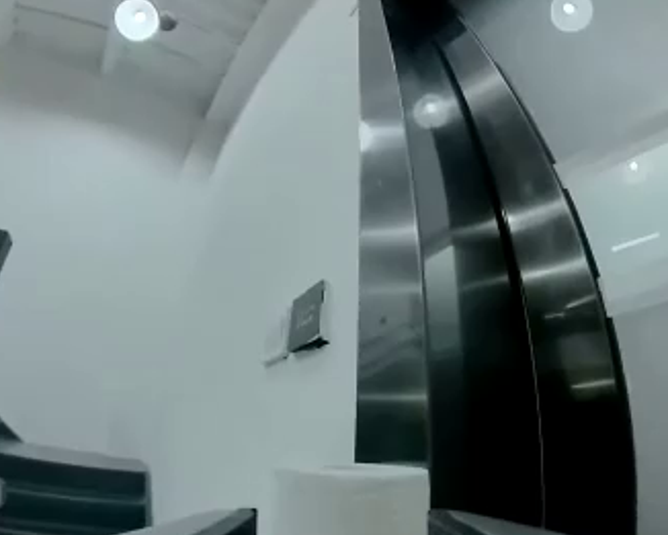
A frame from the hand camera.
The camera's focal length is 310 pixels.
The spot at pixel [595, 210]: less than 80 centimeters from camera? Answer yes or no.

Yes

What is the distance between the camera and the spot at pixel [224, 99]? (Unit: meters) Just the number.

4.001

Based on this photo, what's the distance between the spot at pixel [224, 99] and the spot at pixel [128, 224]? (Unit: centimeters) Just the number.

209.3

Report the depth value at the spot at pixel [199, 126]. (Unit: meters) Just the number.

4.358

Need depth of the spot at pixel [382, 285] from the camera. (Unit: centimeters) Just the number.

27.0

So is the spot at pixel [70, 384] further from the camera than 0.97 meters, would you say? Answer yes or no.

Yes

